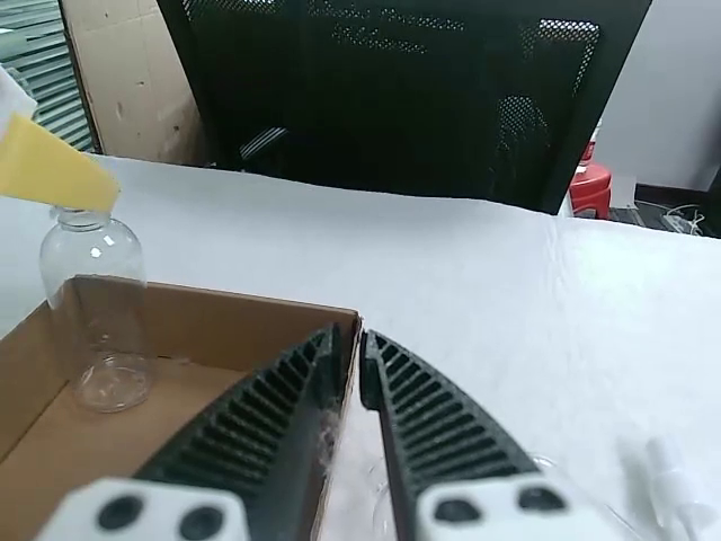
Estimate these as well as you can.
Determine the distance from the box @ (x=224, y=311) to pixel (x=121, y=129). In centimeters, please. Tell me briefly. -> Roughly 128.0 centimeters.
How far into the scene is the box @ (x=224, y=311), counting from the camera, in centimeters? Answer in a sentence. -> It's 26.1 centimeters away.
Which one is more distant from the lens: pixel (x=561, y=408) or pixel (x=121, y=129)? Answer in a sentence. -> That would be pixel (x=121, y=129).
Tell me if pixel (x=642, y=444) is beyond 21 centimeters from the camera. True or false? -> true
Based on this photo, what's the distance between pixel (x=543, y=127) and pixel (x=224, y=184), in centimeters? Tell me briefly. -> Looks like 33.4 centimeters.
Looking at this photo, is pixel (x=543, y=127) or pixel (x=159, y=232) farther from where the picture was taken? Answer in a sentence. -> Pixel (x=543, y=127) is the more distant one.
